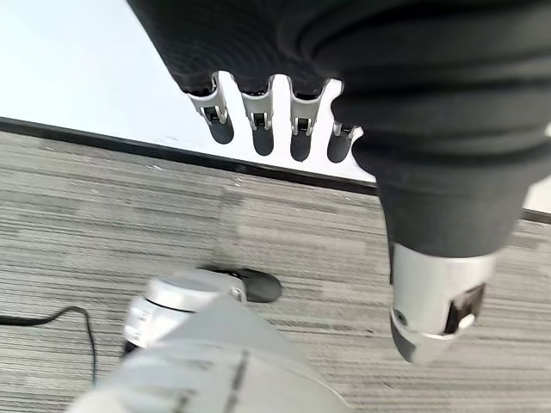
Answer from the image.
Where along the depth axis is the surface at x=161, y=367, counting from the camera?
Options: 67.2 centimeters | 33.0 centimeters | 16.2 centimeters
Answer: 16.2 centimeters
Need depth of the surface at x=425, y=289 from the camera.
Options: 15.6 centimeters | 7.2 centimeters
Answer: 7.2 centimeters
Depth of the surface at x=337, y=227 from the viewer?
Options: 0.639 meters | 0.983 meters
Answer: 0.639 meters
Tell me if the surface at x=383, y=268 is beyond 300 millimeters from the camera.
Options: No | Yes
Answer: Yes
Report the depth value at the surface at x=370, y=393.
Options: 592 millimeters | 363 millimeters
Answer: 592 millimeters
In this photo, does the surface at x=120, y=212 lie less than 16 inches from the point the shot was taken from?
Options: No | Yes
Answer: No
